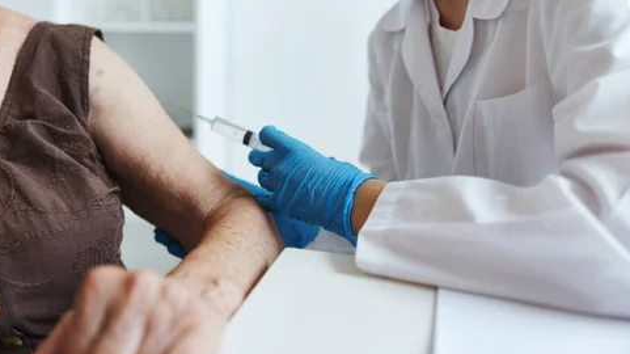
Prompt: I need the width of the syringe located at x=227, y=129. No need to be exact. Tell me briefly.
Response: roughly 2 centimeters

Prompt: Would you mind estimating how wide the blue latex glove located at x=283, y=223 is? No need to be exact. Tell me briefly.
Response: Approximately 8 centimeters.

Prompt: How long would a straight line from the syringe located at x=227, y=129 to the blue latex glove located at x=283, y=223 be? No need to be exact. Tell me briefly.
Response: About 14 centimeters, straight-line.

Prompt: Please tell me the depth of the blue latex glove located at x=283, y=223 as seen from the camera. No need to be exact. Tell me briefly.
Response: The blue latex glove located at x=283, y=223 sits about 98 centimeters away.

